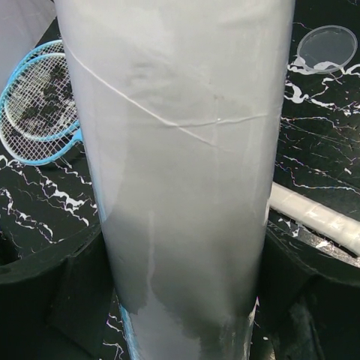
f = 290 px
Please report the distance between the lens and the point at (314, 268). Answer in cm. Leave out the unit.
8

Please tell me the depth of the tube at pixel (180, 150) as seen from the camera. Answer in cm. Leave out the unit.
7

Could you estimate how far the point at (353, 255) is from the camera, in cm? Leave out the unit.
28

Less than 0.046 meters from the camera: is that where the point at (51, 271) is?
Nope

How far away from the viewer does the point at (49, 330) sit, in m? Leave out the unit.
0.07

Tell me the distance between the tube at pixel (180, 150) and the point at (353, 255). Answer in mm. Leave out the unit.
281

